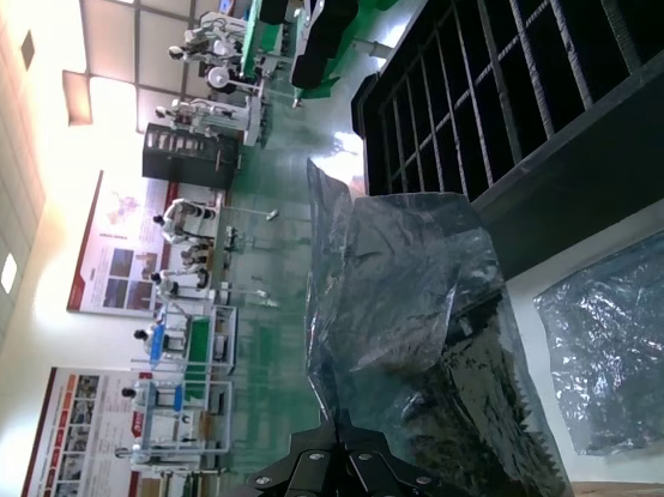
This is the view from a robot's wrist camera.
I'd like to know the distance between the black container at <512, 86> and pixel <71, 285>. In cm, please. 747 centimetres
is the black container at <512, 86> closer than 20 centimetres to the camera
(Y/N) N
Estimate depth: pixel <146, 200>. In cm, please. 739 centimetres
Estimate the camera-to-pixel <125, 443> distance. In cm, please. 627 centimetres
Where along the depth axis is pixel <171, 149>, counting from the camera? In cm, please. 710 centimetres
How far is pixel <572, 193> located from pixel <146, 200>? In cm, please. 768 centimetres
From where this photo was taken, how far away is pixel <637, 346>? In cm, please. 41 centimetres
